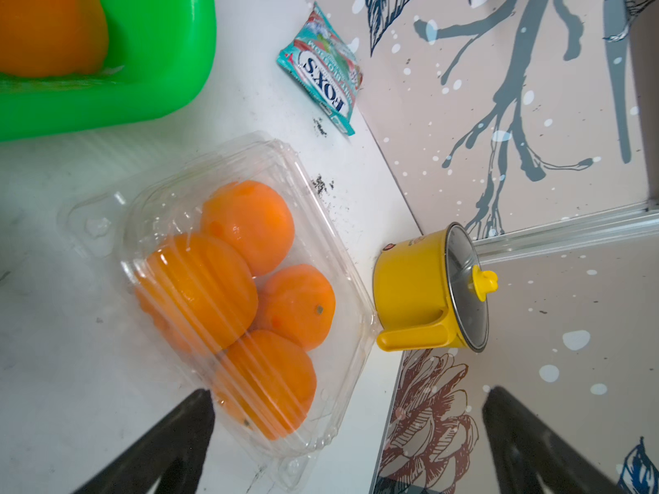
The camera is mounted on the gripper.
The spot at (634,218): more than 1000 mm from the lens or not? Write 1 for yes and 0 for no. 0
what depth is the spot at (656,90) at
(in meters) 0.35 m
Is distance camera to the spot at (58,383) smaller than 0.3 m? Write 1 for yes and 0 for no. 1
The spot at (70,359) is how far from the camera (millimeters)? 174 mm
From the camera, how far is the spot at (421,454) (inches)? 15 in
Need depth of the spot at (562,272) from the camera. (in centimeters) 46 cm
